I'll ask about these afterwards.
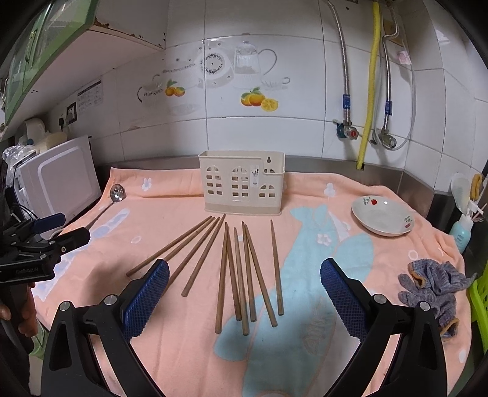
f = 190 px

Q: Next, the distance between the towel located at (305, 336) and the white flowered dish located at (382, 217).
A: About 39.0 centimeters, straight-line.
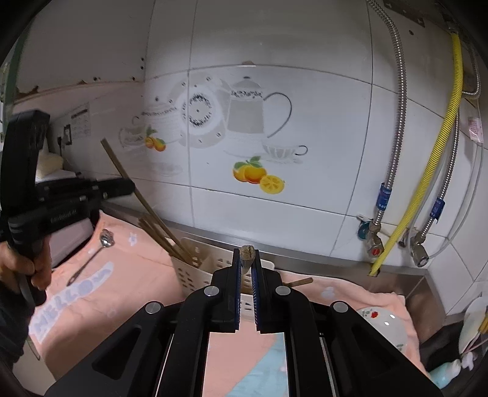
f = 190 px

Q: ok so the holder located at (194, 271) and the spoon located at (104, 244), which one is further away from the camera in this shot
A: The spoon is more distant.
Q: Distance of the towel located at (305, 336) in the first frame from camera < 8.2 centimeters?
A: No
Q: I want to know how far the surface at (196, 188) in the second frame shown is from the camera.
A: I'd estimate 40.1 centimeters.
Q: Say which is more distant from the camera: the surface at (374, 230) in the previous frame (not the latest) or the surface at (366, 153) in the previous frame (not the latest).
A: The more distant is the surface at (366, 153) in the previous frame (not the latest).
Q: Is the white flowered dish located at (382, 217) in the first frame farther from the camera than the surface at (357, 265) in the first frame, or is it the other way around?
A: the white flowered dish located at (382, 217) in the first frame
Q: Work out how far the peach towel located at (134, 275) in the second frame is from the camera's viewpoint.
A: The peach towel located at (134, 275) in the second frame sits about 42.8 centimeters away.
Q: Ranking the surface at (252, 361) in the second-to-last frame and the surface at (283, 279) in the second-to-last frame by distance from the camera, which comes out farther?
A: The surface at (283, 279) in the second-to-last frame is deeper.
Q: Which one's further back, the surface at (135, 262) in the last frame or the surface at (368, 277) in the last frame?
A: The more distant is the surface at (135, 262) in the last frame.
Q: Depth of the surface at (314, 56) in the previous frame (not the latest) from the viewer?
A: Roughly 35.6 centimeters from the viewpoint.
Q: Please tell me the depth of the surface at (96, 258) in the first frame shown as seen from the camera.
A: Approximately 30.1 centimeters.
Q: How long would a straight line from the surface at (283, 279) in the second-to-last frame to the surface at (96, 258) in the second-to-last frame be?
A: ~37.9 centimeters
